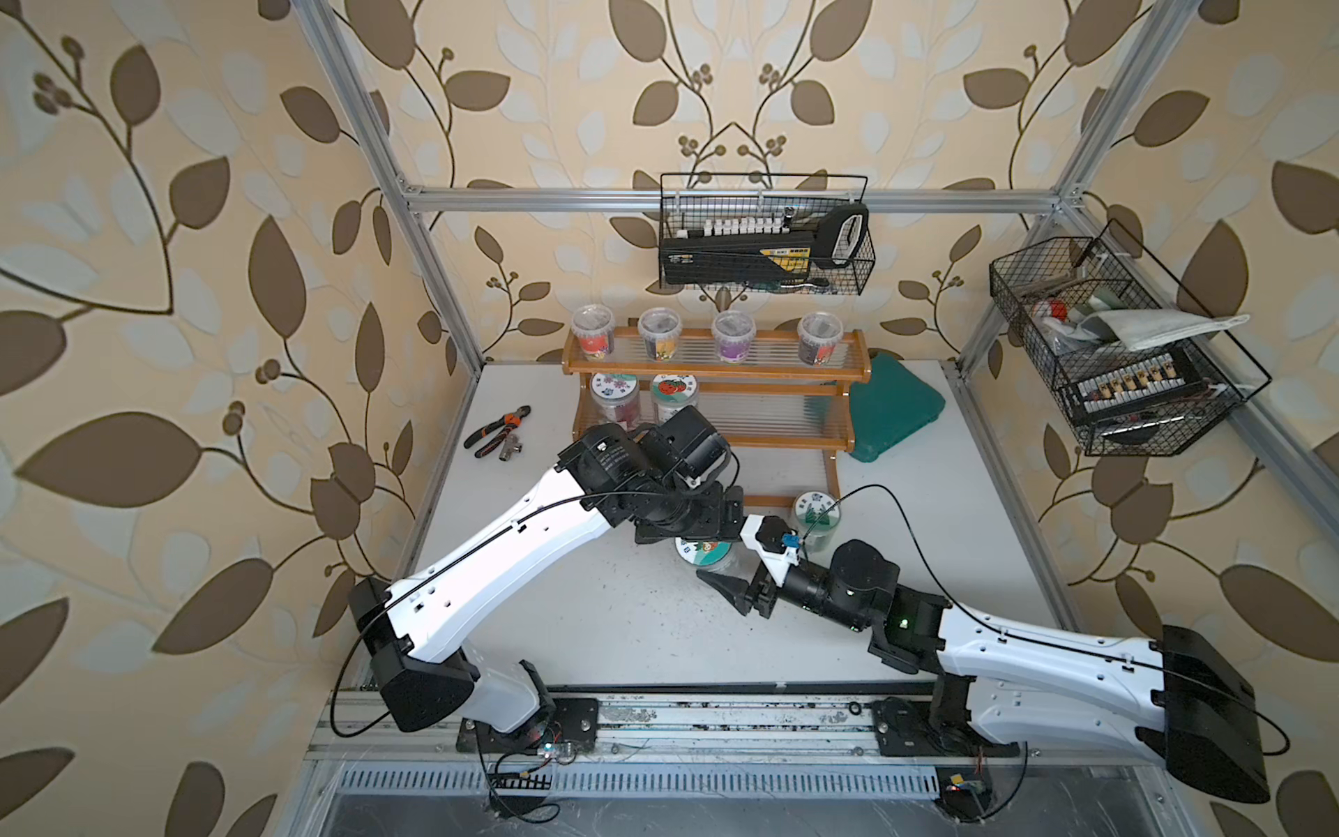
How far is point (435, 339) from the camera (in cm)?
111.3
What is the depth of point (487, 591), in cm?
40.8
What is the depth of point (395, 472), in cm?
95.7
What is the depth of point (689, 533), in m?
0.590
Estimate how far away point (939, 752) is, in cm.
73.1
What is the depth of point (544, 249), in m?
1.033
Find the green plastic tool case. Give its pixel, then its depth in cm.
(888, 406), 76.4 cm
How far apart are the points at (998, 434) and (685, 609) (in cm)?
81.4
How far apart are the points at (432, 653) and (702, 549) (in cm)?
34.3
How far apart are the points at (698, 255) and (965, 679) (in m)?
0.713
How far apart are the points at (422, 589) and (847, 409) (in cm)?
72.9
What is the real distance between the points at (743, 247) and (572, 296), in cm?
45.2
